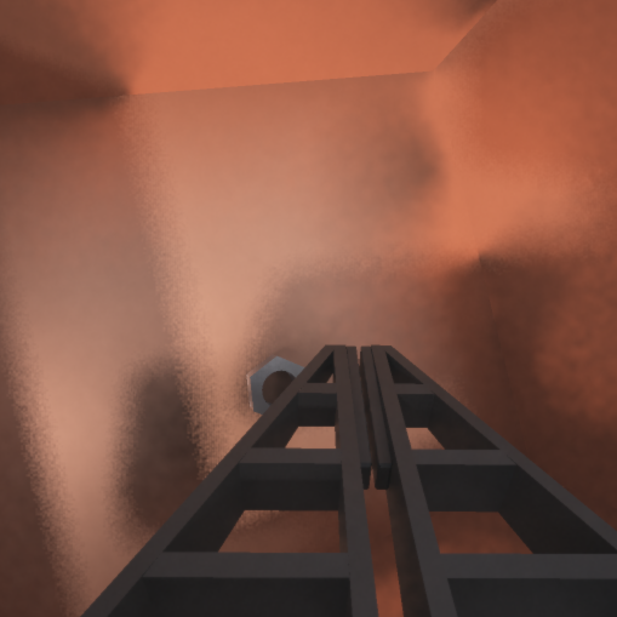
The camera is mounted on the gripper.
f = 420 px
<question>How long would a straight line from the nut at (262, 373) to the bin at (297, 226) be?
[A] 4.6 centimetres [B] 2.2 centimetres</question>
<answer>A</answer>
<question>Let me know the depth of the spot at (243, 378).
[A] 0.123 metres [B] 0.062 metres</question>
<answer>A</answer>
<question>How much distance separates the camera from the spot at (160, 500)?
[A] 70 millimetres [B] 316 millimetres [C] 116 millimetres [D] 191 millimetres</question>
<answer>C</answer>
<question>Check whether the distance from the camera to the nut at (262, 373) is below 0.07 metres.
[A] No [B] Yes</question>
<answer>A</answer>
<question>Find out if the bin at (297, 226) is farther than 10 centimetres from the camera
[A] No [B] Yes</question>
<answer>B</answer>
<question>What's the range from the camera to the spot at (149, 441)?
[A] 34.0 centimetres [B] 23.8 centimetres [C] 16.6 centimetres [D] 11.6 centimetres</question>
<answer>D</answer>
